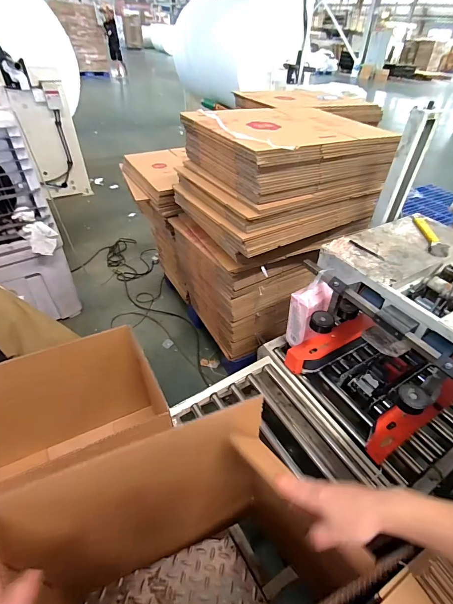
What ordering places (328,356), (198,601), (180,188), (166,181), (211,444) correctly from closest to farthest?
(211,444)
(198,601)
(328,356)
(180,188)
(166,181)

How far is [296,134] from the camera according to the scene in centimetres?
116.2

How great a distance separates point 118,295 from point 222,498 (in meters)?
1.775

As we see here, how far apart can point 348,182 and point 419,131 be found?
0.265 meters

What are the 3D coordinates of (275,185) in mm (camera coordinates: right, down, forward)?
(164, -373, 1039)

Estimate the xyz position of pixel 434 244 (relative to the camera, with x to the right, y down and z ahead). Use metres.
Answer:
(0.688, -0.188, 1.007)

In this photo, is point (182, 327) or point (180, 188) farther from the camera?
point (182, 327)

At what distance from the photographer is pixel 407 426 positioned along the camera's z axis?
2.858ft

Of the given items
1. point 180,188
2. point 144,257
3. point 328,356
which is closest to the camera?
point 328,356

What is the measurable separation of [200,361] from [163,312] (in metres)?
0.510

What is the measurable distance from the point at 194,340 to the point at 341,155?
1.275 metres

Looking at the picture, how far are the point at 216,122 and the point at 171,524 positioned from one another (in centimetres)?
123.6

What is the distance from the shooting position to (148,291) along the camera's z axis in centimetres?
228.9

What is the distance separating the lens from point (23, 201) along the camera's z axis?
66.21 inches

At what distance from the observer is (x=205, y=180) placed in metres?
1.259

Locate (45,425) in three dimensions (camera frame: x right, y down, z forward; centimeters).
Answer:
(-53.0, 36.9, 95.3)

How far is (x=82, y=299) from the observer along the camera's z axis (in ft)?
7.135

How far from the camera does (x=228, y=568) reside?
722 millimetres

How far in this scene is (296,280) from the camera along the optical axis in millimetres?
1428

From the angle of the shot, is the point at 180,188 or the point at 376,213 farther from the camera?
the point at 180,188

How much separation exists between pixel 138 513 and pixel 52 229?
1586 millimetres

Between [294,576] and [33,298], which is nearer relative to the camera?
[294,576]

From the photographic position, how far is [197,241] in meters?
1.367
